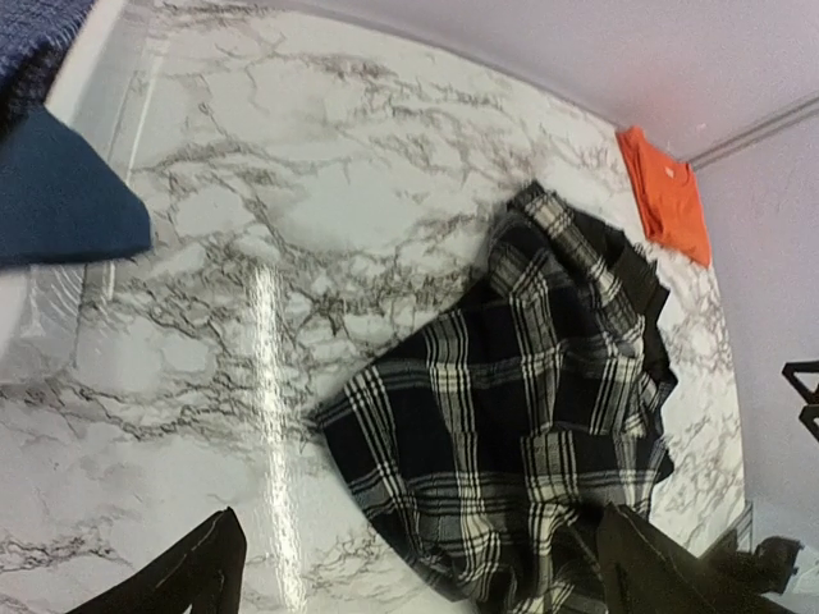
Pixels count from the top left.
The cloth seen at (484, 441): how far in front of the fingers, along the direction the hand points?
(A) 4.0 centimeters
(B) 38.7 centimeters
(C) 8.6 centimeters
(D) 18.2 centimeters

(D)

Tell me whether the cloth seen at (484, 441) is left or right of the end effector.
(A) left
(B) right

(B)

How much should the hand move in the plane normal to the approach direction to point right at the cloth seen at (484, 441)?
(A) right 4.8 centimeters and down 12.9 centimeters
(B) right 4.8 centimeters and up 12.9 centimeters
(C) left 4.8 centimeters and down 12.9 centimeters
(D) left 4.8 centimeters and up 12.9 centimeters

(A)

